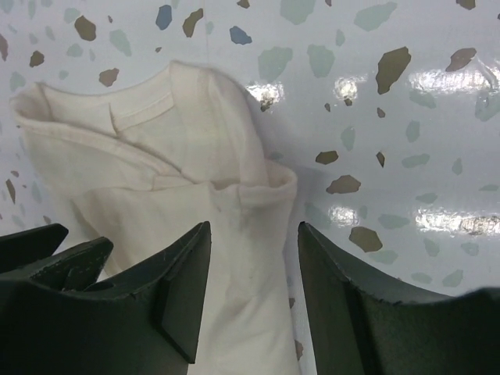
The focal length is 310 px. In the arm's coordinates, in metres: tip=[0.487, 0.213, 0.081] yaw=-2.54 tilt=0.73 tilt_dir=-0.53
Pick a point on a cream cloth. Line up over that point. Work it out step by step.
Cream cloth: pixel (143, 162)
Going straight down, the gripper lands at: (267, 217)
Gap right in the image ≈ -0.115 m
Gap up in the image ≈ 0.020 m
Image right, in the arm's axes = (cos(yaw), sin(yaw)) = (cos(-2.54), sin(-2.54)) = (-0.824, -0.566)
Image up, in the arm's axes = (-sin(yaw), cos(yaw)) = (0.566, -0.824)
Move = gap right · image right + gap up · image up = -0.115 · (-0.824, -0.566) + 0.020 · (0.566, -0.824) = (0.106, 0.049) m
Goal = tip + move = (0.487, 0.213) + (0.106, 0.049) = (0.593, 0.262) m
Length of the move = √(0.106² + 0.049²) = 0.117 m
Lined up to begin with (within 0.02 m)? 0.117 ≥ 0.02, so no
